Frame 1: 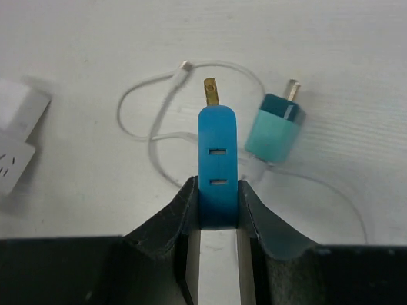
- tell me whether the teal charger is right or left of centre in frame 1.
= right
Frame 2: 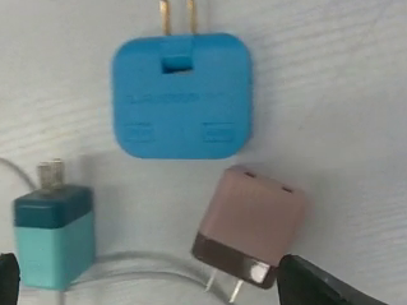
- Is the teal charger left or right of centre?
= left
